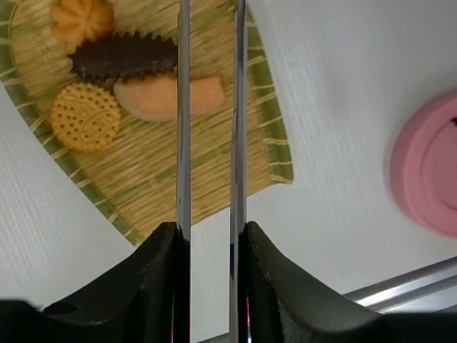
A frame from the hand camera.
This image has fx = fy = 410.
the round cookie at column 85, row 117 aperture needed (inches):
1.9
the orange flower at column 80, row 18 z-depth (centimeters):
26.9
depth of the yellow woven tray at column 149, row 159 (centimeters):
30.2
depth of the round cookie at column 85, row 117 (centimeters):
27.9
